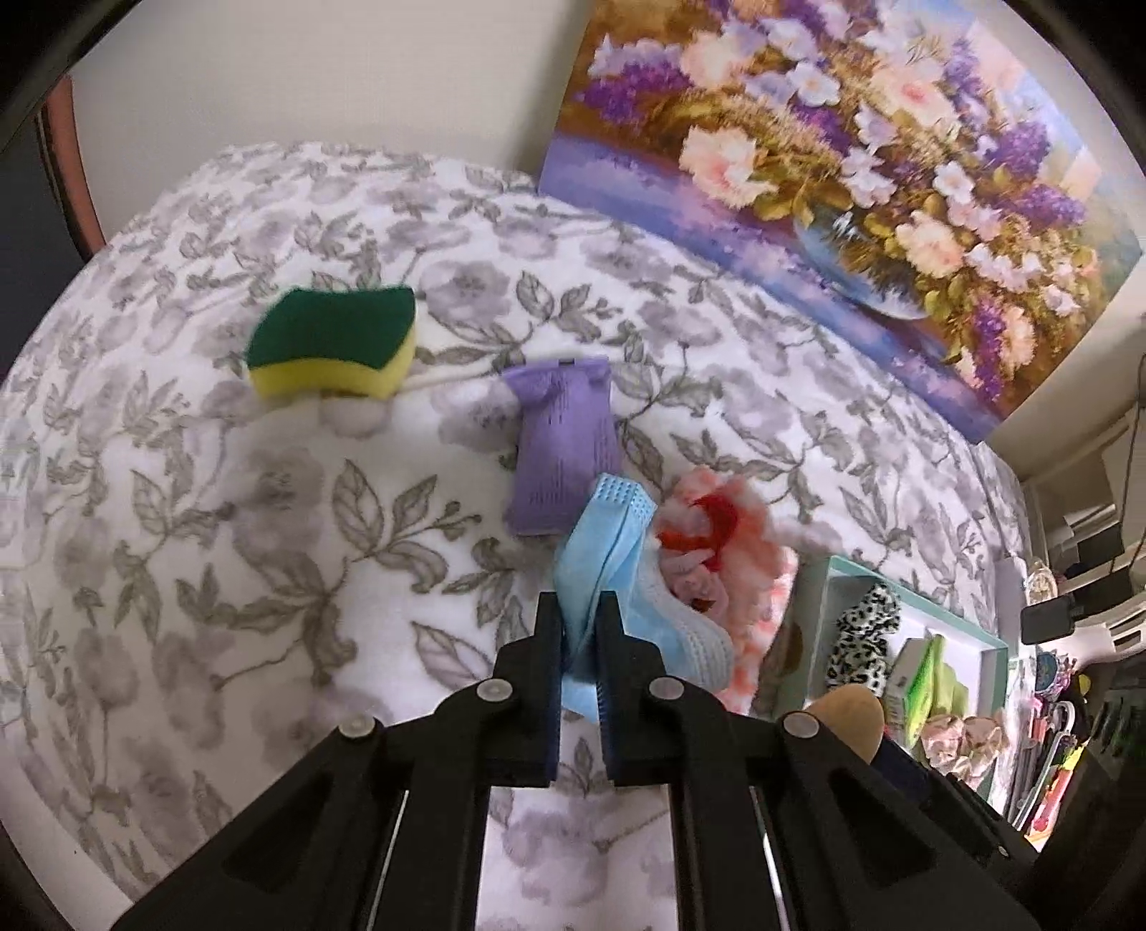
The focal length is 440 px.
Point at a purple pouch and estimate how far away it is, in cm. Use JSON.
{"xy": [566, 444], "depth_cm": 21.8}
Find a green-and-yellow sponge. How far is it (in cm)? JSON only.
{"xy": [320, 341], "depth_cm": 19.9}
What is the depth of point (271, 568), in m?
0.18
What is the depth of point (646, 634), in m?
0.12
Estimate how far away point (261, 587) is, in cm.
17.6
